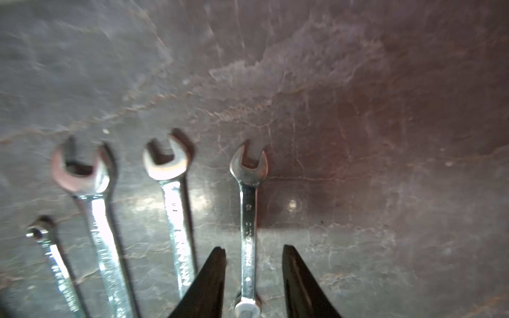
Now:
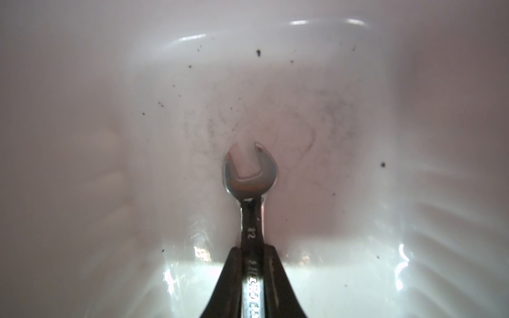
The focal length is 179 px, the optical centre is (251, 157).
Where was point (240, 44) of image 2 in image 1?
out of view
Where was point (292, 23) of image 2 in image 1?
out of view
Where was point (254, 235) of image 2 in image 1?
moved
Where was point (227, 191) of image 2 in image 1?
moved
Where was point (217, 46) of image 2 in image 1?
out of view
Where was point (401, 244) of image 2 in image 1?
out of view
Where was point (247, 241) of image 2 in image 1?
moved
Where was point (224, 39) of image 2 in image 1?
out of view
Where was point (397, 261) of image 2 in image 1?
out of view
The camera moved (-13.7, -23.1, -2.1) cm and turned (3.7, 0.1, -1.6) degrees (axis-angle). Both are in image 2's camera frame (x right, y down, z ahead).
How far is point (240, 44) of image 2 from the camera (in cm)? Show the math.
Match in image 1: out of view, so can't triangulate
Estimated depth ≈ 8.1 cm
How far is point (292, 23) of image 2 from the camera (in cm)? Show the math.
Match in image 1: out of view, so can't triangulate
Estimated depth ≈ 7.8 cm
